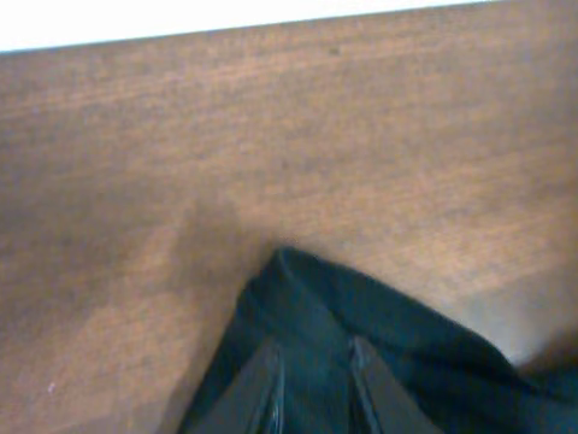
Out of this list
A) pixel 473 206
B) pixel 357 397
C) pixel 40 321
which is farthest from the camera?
pixel 473 206

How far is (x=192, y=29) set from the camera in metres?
0.184

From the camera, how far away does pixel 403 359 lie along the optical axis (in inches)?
6.40

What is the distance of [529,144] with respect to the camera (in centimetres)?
19.6

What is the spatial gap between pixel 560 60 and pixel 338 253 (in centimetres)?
17.3

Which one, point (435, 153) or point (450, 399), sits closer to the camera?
point (450, 399)

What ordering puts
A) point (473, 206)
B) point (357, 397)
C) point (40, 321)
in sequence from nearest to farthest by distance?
point (357, 397) → point (40, 321) → point (473, 206)

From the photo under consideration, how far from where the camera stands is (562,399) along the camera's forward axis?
163mm

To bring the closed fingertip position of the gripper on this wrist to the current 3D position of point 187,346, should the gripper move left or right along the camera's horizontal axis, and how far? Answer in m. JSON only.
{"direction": "left", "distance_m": 0.046}

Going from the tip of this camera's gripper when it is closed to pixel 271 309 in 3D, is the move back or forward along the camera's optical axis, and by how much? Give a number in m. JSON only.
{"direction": "forward", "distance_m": 0.064}

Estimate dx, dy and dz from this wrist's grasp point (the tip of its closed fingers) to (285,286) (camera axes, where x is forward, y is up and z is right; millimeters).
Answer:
(66, 6, -7)

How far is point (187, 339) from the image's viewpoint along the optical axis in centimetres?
15.7

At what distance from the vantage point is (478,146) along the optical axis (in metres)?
0.191

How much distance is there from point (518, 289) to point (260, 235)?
12.5 centimetres

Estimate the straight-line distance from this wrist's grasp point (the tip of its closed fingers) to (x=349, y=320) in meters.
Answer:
0.072

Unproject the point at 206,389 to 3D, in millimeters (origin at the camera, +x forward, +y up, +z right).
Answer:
(152, -66, -31)

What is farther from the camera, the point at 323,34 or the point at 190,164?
the point at 323,34

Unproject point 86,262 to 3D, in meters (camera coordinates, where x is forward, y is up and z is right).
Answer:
(0.159, -0.018, -0.079)

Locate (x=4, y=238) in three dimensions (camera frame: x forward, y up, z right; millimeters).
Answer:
(157, -8, -109)

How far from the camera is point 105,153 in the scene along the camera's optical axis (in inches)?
6.62

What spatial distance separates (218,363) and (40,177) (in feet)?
0.336

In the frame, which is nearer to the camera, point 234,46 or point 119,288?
point 119,288

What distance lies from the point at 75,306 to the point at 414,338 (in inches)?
5.37

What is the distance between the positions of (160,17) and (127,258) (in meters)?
0.105

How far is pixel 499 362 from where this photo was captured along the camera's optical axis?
6.35 inches

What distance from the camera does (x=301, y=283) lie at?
16.2 cm
